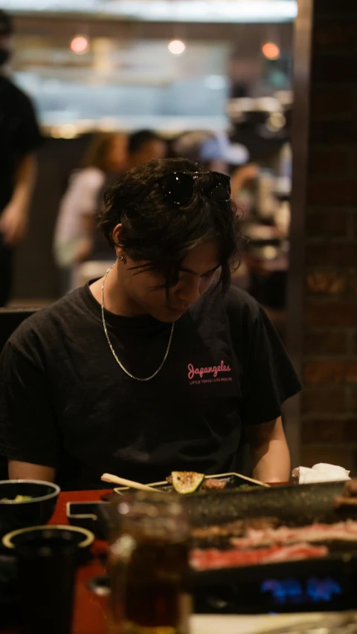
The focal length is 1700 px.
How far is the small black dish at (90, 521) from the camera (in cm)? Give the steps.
Opposite edges: (67, 518), (108, 518)
Real size: about 5.5 cm
Size in the image = 108 - 67 = 41 px
Depth = focal length * real size / size in the image = 1700 * 5.5 / 41 = 228.0 cm
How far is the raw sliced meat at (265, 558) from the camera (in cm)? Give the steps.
Opposite edges: (189, 561), (327, 553)
Real size: about 16.8 cm
Size in the image = sqrt((327 - 189)^2 + (561 - 553)^2) = 138 px
Depth = focal length * real size / size in the image = 1700 * 16.8 / 138 = 207.0 cm
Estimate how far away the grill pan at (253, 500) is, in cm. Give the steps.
Opposite edges: (183, 500), (343, 491)
Real size: about 20.9 cm
Size in the image = sqrt((343 - 183)^2 + (500 - 491)^2) = 160 px
Depth = focal length * real size / size in the image = 1700 * 20.9 / 160 = 222.1 cm
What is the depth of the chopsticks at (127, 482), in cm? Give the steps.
Opposite edges: (100, 477), (160, 491)
Real size: about 8.6 cm
Size in the image = sqrt((160 - 100)^2 + (491 - 477)^2) = 62 px
Depth = focal length * real size / size in the image = 1700 * 8.6 / 62 = 235.8 cm
